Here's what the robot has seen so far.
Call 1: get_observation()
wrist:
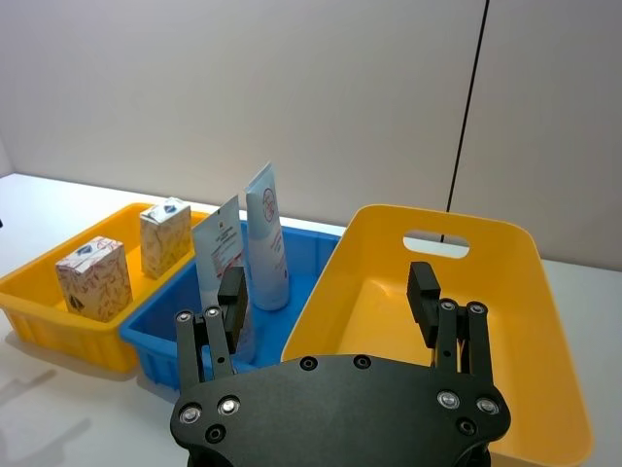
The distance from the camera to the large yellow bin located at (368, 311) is 450 millimetres.
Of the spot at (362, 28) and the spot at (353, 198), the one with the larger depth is the spot at (353, 198).
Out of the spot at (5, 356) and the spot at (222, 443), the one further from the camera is the spot at (5, 356).
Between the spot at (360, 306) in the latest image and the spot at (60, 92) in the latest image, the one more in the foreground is the spot at (360, 306) in the latest image.
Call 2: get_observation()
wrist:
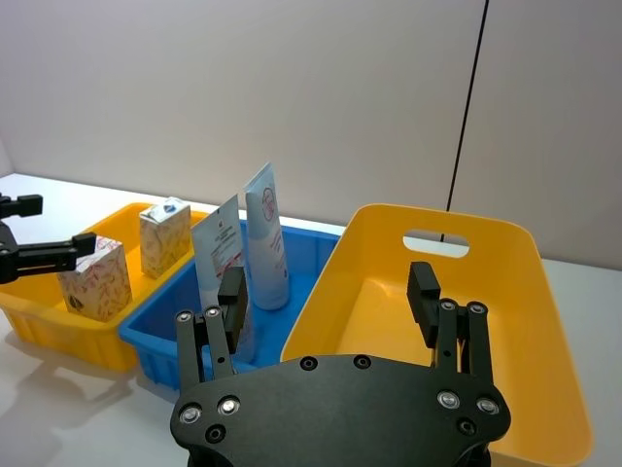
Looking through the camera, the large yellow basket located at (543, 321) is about 311 millimetres away.
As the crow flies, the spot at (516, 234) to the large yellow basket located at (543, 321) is 110 millimetres.
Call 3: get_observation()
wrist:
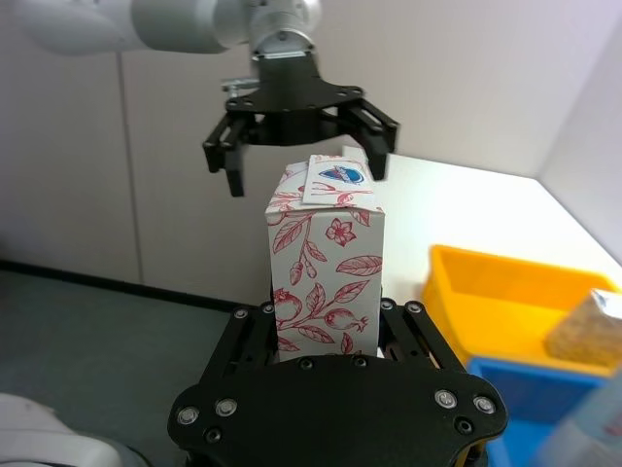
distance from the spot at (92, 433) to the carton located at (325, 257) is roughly 1024 millimetres
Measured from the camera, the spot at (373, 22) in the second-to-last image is 461 millimetres away.
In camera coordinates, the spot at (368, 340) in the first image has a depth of 413 millimetres.
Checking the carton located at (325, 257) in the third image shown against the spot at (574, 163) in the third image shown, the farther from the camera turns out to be the spot at (574, 163) in the third image shown.
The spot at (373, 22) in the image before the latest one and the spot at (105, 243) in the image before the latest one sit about 399 millimetres from each other.
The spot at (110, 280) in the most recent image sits 1234 millimetres from the camera.
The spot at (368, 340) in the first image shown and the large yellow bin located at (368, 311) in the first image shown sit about 44 millimetres from each other.
